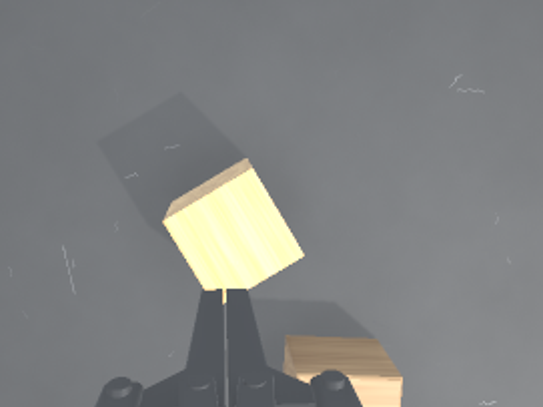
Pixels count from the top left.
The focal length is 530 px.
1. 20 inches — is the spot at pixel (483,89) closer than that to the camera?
yep
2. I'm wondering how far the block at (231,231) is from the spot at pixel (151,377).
roughly 4.8 inches
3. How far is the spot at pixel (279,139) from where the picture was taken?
roughly 12.2 inches
